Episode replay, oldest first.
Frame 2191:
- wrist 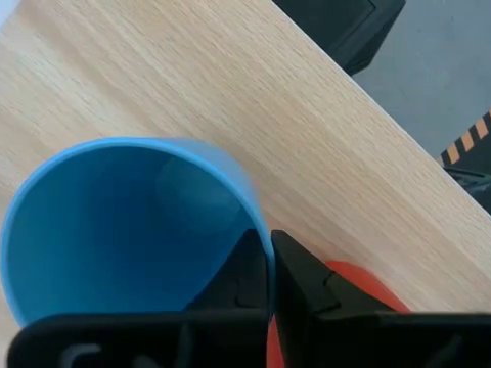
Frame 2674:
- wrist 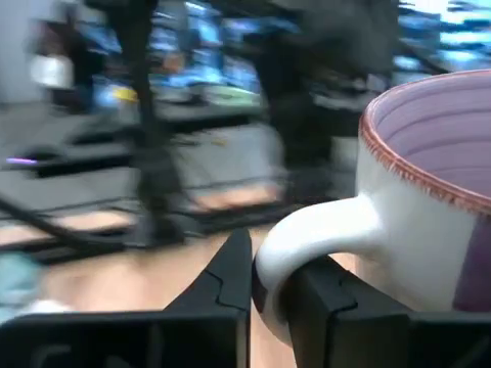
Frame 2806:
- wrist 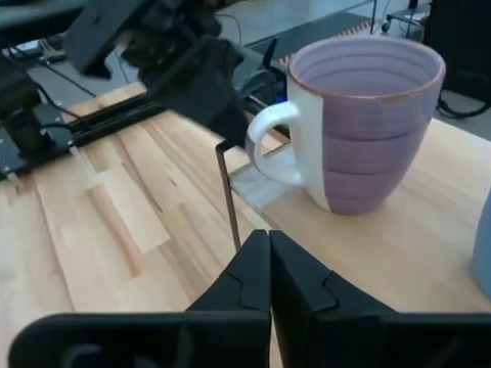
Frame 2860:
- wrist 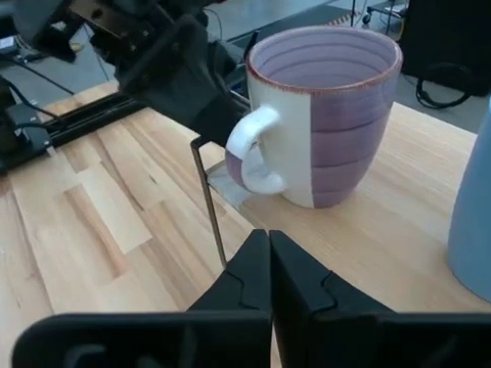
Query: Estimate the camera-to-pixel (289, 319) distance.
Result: Somewhere near 0.075 m.
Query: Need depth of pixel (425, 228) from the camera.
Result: Around 0.220 m.
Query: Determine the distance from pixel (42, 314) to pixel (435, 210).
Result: Straight line: 0.402 m.
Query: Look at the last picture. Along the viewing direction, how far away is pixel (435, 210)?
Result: Estimated at 0.229 m.
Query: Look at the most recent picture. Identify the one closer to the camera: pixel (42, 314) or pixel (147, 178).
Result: The closer one is pixel (42, 314).
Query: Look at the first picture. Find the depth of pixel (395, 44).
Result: Depth: 1.110 m.
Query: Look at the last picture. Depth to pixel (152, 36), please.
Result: Approximately 0.187 m.
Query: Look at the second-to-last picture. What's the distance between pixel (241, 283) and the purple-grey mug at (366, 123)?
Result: 0.137 m
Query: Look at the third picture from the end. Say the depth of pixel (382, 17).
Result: I'd estimate 0.261 m.
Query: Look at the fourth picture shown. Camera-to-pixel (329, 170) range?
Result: Somewhere near 0.206 m.
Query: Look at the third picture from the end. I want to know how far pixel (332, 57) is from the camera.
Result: Approximately 0.272 m.
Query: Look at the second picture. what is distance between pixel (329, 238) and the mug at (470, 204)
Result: Roughly 0.029 m in a straight line.
